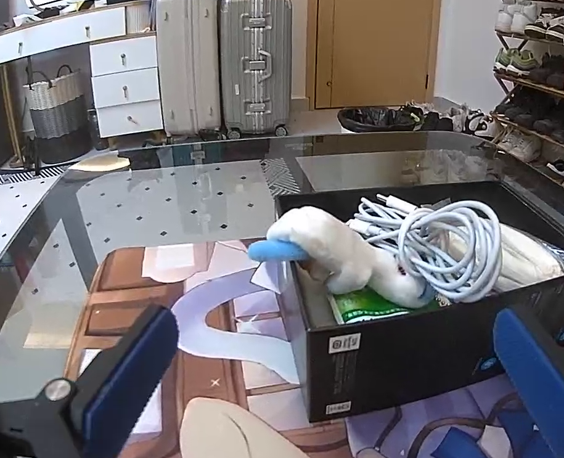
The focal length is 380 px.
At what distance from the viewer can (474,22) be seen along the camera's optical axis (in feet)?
6.134

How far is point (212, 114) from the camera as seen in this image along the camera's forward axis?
1815mm

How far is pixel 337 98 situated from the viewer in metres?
2.384

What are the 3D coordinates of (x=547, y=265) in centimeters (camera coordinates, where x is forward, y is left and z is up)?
(18.3, -15.4, -2.5)

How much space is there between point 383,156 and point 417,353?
0.410m

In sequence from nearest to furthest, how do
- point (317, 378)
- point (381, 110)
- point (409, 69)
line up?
point (317, 378) < point (381, 110) < point (409, 69)

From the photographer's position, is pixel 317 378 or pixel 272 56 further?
pixel 272 56

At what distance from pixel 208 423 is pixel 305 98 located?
7.765 feet

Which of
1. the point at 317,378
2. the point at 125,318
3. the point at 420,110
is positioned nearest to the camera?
the point at 317,378

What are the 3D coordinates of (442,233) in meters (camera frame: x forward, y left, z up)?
(0.174, -0.079, -0.003)

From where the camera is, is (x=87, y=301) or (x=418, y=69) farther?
(x=418, y=69)

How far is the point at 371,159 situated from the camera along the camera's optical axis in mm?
510

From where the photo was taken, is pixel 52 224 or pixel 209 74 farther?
pixel 209 74

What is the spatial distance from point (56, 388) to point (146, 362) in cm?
2.7

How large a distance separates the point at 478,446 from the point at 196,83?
182.7 centimetres

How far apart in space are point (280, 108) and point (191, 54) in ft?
1.736

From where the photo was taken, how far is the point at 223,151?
538 millimetres

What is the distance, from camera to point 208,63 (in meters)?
1.665

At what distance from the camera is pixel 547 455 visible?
13.7 cm

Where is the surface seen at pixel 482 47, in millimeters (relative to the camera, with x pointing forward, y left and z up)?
(1865, -1190, 1099)

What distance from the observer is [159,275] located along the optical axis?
11.44 inches

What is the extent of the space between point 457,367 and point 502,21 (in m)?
1.768

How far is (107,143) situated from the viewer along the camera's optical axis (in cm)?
184.0
